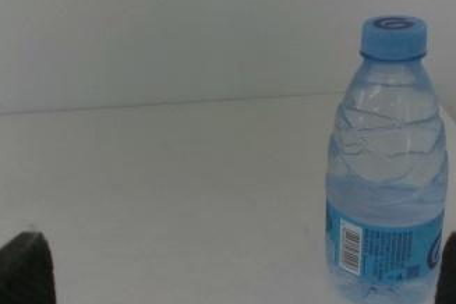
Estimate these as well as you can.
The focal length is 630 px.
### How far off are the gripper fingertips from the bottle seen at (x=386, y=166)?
23.1 centimeters

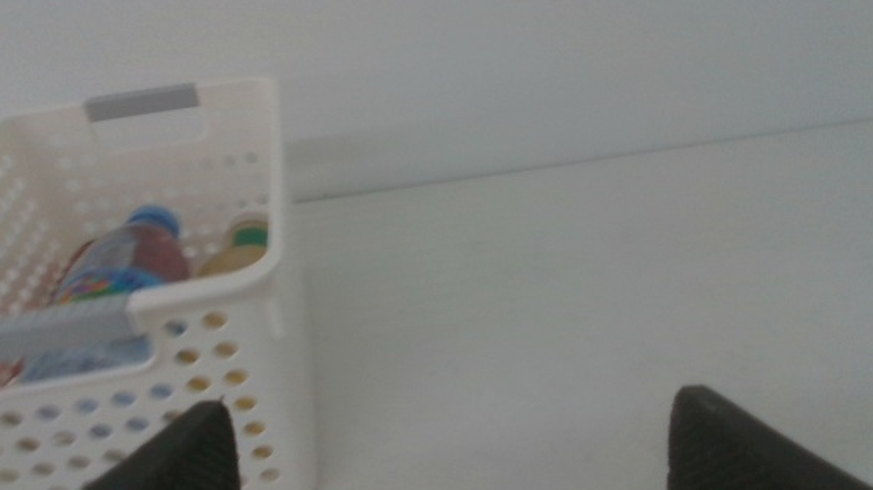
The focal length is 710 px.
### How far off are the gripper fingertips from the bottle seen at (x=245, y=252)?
31.0 centimeters

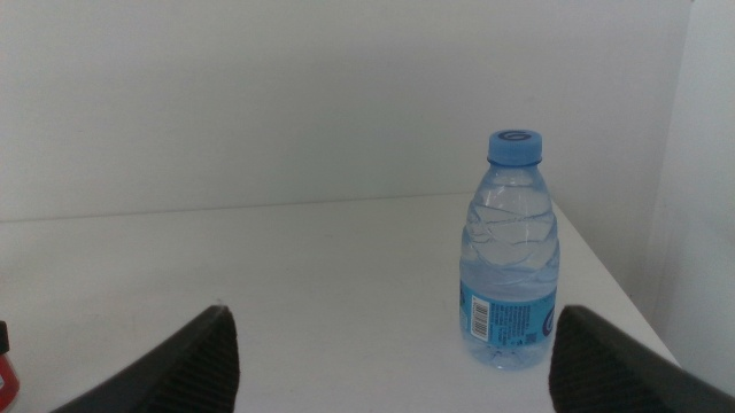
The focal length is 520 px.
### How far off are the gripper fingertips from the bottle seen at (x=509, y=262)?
23.4 centimeters

